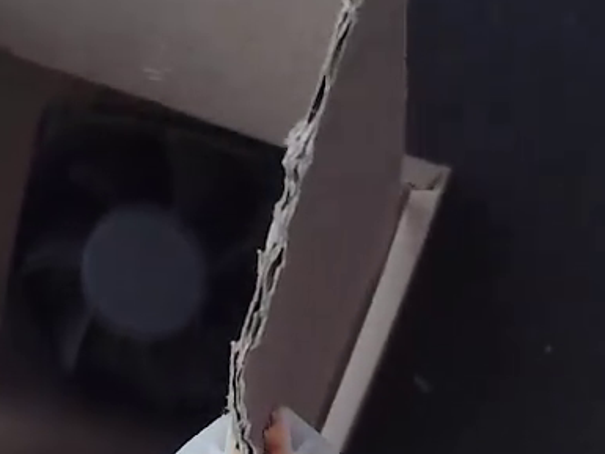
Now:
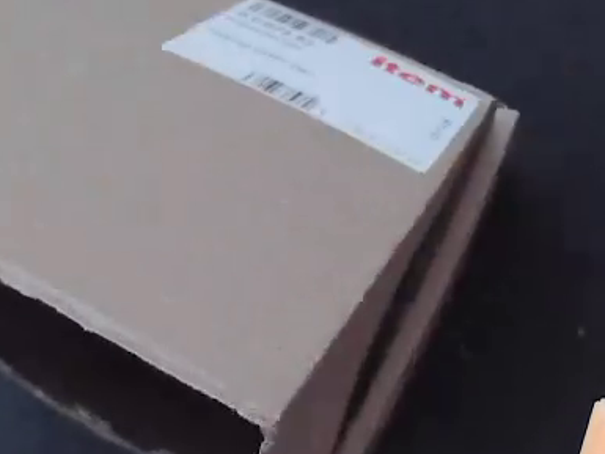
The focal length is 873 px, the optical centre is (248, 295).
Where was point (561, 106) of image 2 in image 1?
[512, 87]
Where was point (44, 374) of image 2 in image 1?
out of view
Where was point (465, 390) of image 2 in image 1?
[429, 414]
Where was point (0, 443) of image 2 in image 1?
out of view
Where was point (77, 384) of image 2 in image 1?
out of view
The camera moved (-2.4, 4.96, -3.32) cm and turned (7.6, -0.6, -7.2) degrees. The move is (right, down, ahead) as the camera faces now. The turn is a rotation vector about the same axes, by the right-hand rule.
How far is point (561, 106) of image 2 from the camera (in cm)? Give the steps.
Same point in image 1: (512, 87)
Lens distortion: too large to triangulate
Depth ≈ 29.5 cm
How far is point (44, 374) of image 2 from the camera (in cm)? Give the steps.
Same point in image 1: out of view, so can't triangulate
Depth ≈ 27.1 cm
